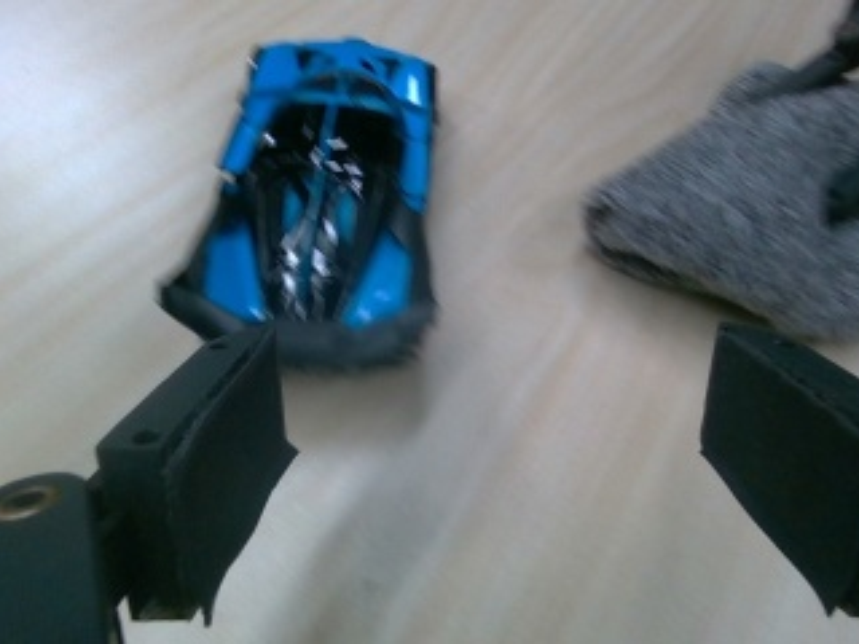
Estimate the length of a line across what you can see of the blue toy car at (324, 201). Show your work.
Physical size: about 6.2 cm
Edges: (220, 168), (422, 233)
Apparent size = sqrt((422 - 220)^2 + (233 - 168)^2) = 212 px
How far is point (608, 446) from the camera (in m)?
0.168
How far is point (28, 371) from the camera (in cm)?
16.1
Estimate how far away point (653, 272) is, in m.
0.192
